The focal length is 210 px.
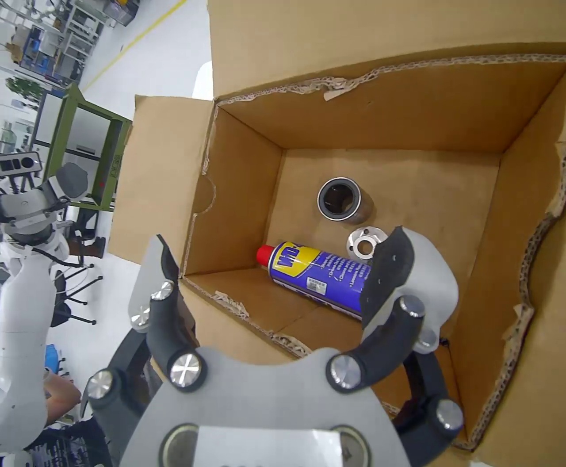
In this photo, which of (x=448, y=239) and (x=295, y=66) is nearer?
(x=295, y=66)

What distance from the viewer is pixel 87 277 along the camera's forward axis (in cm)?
270.1

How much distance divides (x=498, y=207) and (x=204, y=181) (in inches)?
12.28

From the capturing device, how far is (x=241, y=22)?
20.0 centimetres

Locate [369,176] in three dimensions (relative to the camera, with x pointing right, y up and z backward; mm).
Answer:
(131, 68, -290)

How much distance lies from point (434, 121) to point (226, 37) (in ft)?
0.755

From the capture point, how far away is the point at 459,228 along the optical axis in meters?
0.225

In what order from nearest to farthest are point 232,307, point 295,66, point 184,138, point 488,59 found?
1. point 488,59
2. point 295,66
3. point 232,307
4. point 184,138

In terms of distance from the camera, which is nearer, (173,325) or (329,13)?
(173,325)

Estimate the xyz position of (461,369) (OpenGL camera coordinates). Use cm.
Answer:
(14.9, -11.4, -15.2)

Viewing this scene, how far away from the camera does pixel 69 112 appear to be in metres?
1.086

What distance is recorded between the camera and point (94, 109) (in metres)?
1.234

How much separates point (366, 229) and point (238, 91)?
0.748 feet

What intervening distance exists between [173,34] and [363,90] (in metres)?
2.750

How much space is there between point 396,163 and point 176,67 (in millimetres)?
2331

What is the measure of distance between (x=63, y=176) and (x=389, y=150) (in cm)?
47.4

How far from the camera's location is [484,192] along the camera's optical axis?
213 mm

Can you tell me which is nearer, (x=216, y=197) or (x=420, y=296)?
(x=420, y=296)

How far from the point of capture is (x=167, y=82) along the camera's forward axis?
1894 millimetres

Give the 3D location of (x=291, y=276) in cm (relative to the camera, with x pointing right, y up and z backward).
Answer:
(2.1, -6.6, -27.6)

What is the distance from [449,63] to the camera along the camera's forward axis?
119 millimetres

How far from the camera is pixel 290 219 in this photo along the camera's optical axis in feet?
1.181

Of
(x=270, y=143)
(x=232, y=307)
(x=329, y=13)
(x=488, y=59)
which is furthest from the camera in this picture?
(x=270, y=143)
